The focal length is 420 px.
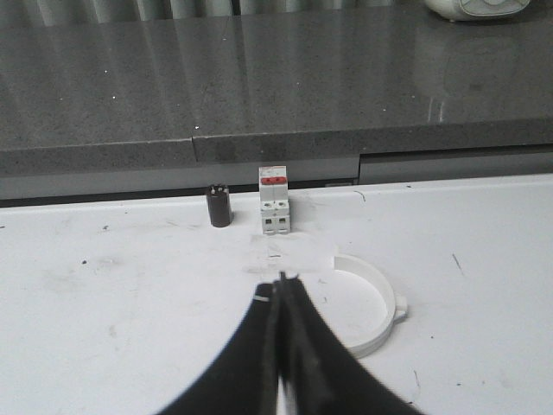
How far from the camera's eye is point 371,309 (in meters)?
0.442

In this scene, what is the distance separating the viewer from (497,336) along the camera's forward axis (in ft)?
1.340

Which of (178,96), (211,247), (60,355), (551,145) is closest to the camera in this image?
(60,355)

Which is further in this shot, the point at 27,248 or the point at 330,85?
the point at 330,85

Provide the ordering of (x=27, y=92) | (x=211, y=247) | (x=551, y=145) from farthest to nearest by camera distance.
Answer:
(x=27, y=92) > (x=551, y=145) > (x=211, y=247)

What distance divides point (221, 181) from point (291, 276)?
0.642ft

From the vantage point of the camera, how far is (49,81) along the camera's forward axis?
0.758 meters

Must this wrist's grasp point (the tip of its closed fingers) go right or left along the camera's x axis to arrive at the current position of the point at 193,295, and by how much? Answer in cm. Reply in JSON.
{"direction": "left", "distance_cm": 9.1}

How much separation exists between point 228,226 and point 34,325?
24.1 cm

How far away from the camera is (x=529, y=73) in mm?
662

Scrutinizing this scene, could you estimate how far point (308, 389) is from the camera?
6.7cm

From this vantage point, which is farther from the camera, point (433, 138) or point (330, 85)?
point (330, 85)

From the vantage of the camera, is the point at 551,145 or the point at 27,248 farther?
the point at 551,145

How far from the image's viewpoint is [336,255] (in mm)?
485

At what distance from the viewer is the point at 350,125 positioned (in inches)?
22.14

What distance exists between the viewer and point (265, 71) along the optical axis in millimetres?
740

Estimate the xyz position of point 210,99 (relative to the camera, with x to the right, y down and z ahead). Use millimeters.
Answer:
(-97, -150, 656)

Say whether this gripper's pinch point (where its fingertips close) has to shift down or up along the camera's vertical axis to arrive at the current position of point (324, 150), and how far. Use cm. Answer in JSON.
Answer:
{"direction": "up", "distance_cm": 9.5}

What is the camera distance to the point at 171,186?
614 mm

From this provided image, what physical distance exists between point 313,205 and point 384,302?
180 millimetres

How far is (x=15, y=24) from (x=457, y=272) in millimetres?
1190

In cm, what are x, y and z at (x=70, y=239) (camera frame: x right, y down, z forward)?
(-26.5, 5.4, 55.9)

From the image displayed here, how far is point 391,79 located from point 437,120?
0.483 feet

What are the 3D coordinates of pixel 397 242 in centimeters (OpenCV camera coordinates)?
(15.0, 5.5, 51.9)

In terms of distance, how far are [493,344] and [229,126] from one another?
0.397 metres

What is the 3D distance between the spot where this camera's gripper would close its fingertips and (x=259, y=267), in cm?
38.7

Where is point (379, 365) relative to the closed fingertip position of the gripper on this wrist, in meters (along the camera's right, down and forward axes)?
(0.094, 0.121, 0.275)
